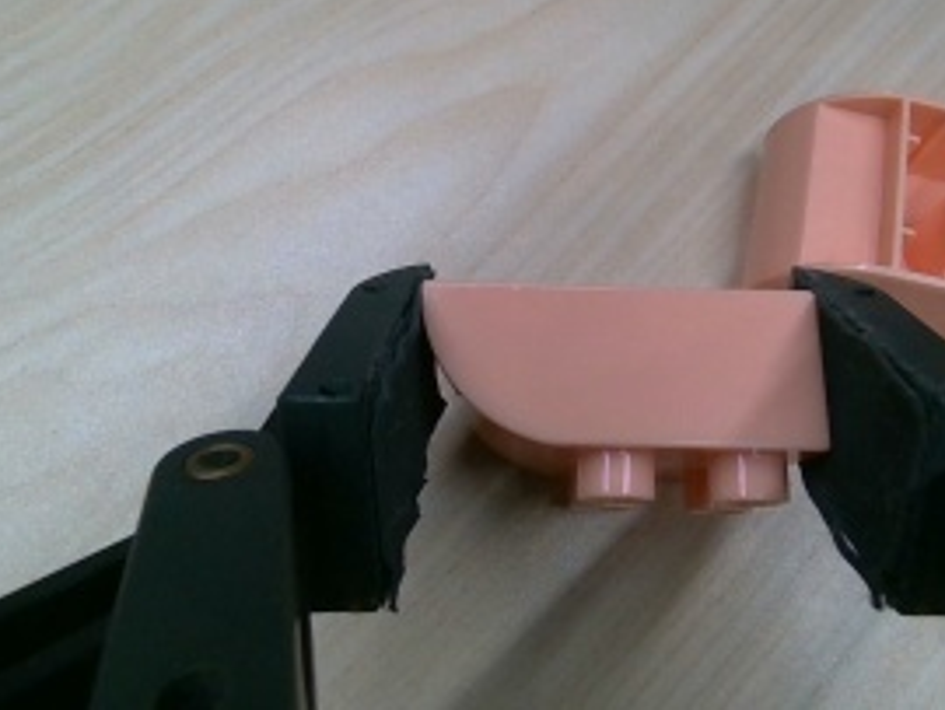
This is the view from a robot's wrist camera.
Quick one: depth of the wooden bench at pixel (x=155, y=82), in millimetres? ~139 mm
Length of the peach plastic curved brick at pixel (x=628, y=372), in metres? ~0.04 m
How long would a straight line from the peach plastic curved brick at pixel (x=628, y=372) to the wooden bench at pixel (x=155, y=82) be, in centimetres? ~11 cm
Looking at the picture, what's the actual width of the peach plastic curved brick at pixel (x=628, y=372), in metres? ~0.02 m
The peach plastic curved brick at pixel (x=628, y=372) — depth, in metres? ~0.08 m
